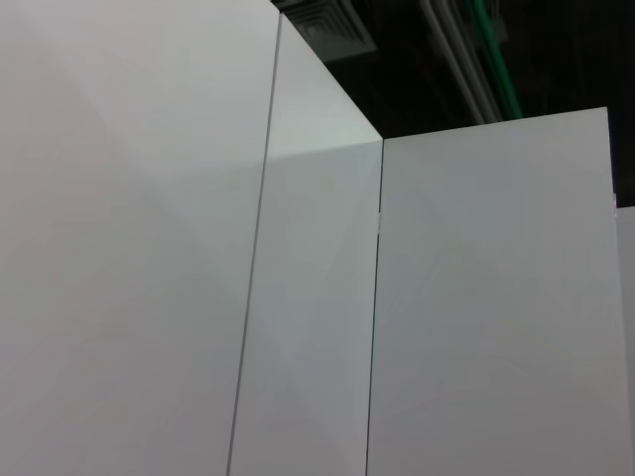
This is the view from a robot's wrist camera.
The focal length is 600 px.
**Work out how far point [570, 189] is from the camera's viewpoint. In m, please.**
0.966 m

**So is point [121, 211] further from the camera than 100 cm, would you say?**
no

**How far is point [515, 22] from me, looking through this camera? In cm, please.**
340.4 cm

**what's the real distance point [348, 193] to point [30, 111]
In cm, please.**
55.3 cm

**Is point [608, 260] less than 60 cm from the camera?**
no

